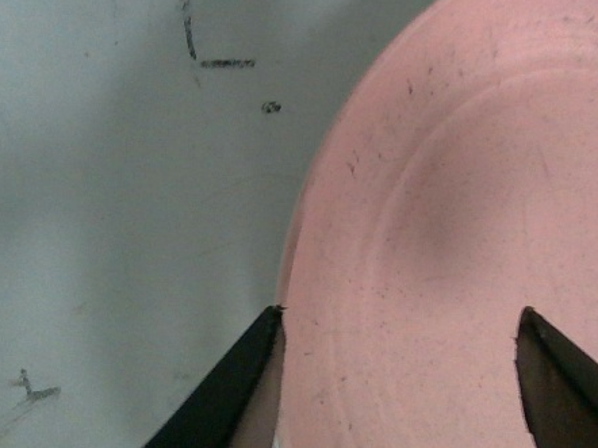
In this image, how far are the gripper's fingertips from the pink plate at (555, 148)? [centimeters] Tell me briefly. The pink plate is 11.2cm away.
